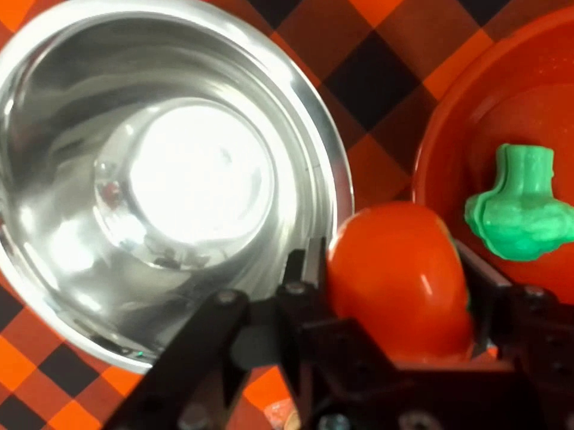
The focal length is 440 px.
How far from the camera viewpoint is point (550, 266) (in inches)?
10.25

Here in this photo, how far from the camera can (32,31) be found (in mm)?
201

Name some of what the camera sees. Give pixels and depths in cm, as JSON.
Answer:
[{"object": "silver bowl", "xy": [63, 119], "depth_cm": 23.9}]

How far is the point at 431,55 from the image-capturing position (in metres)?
0.24

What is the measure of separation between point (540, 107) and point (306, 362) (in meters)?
0.21

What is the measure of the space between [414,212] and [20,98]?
19.5 cm

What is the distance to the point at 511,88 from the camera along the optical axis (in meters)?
0.23

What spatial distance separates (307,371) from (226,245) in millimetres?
191

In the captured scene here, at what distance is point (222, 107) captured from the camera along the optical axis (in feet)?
0.85

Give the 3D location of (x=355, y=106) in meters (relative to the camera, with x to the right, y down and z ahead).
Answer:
(0.040, -0.064, 0.257)

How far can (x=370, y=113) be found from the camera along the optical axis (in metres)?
0.26

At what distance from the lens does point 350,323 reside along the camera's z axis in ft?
0.34

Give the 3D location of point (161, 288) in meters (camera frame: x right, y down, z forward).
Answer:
(-0.076, 0.045, 0.269)

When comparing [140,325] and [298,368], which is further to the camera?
[140,325]

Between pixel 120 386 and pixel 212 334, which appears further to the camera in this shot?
pixel 120 386

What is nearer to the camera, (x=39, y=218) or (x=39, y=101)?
(x=39, y=101)

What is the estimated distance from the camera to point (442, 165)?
233mm

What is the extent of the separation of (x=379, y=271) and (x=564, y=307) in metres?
0.05
